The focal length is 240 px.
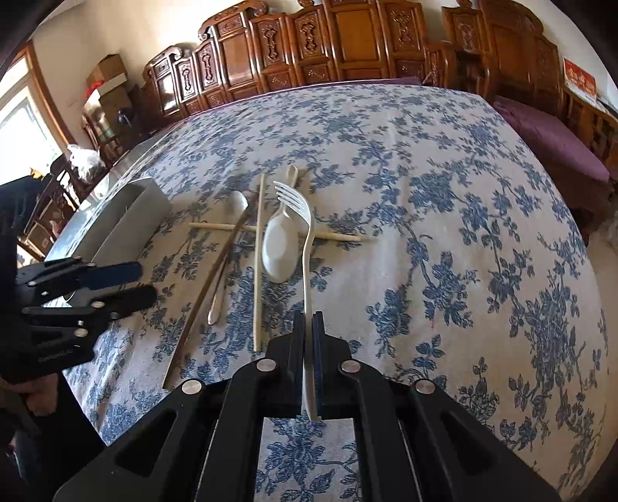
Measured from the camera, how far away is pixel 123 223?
22.5 cm

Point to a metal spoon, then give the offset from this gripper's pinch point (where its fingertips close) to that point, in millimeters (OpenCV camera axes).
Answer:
(216,310), offset (-75, 4, 51)

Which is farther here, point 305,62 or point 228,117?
point 305,62

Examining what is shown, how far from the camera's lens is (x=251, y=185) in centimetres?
27.5

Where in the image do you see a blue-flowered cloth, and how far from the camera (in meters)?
(443, 232), 0.174 meters

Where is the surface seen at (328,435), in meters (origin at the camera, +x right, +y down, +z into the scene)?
(0.012, 0.102, 0.111)

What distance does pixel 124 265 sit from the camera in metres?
0.156

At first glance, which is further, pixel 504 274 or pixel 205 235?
pixel 205 235

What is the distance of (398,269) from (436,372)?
0.079 m

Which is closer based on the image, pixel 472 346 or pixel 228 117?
pixel 472 346

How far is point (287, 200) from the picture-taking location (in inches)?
7.85

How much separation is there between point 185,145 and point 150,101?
1.686m

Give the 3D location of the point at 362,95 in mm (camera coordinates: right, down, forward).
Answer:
(120, -365, 422)

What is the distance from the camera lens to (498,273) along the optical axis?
14.0 cm

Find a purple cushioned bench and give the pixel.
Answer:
(549, 134)

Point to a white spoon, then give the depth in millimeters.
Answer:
(279, 247), 184 millimeters

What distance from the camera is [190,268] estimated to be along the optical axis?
21.5 centimetres

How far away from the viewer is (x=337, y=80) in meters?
0.958

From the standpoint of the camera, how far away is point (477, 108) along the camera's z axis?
1.047 feet

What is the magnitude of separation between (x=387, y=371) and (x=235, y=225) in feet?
0.630

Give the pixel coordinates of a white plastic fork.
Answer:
(304,247)

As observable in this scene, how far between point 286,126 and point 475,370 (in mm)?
428
